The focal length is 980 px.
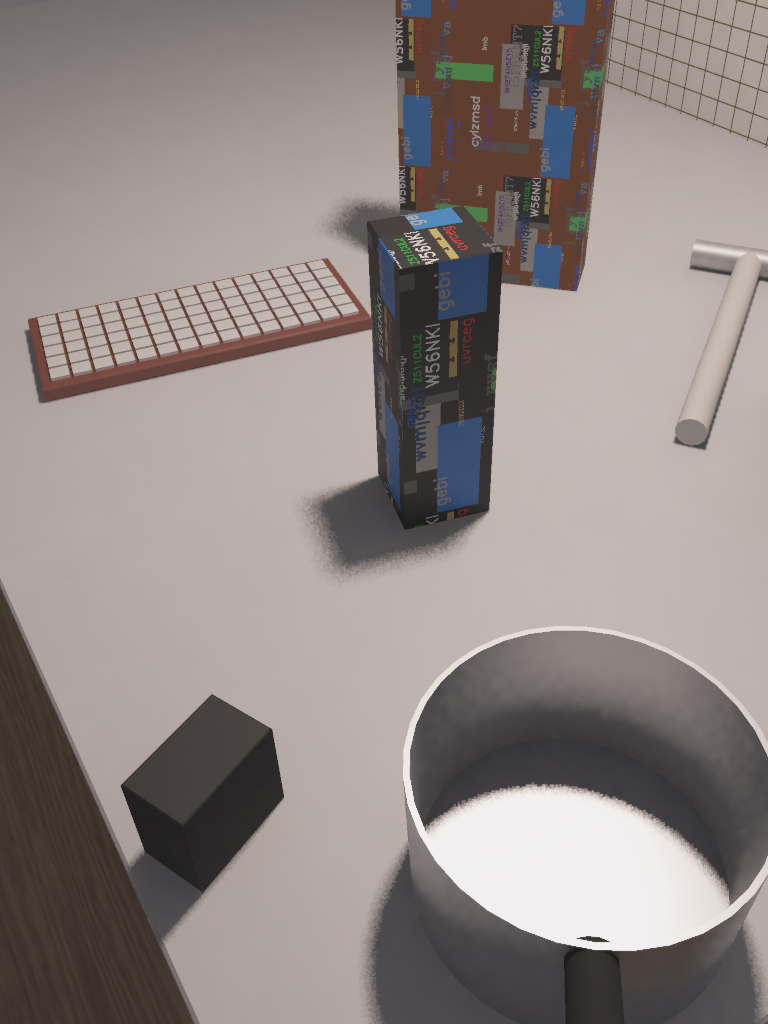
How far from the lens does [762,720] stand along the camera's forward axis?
22.71 inches

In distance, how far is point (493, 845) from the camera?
1.700 feet

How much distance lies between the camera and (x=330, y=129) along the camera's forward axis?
4.289ft

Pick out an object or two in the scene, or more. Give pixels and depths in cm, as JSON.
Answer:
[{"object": "hammer", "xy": [720, 332], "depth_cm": 85.0}, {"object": "pot", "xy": [584, 825], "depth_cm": 52.5}]

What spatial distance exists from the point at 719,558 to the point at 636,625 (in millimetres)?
91

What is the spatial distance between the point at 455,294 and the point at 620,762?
29.1 cm

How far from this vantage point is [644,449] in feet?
2.534

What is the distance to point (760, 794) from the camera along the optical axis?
45.6 cm

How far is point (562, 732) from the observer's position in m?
0.563

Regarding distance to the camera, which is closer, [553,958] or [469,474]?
[553,958]

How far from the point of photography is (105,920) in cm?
146.1

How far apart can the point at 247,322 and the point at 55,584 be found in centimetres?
33.4

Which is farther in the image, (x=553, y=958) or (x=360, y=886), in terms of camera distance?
(x=360, y=886)

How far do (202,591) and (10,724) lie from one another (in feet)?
4.052

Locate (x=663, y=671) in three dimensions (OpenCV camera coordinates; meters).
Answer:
(0.144, 0.082, 0.504)

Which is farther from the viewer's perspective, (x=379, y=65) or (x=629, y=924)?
(x=379, y=65)

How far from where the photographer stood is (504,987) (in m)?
0.437

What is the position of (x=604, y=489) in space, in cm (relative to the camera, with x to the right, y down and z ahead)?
(16.6, -1.7, 73.8)
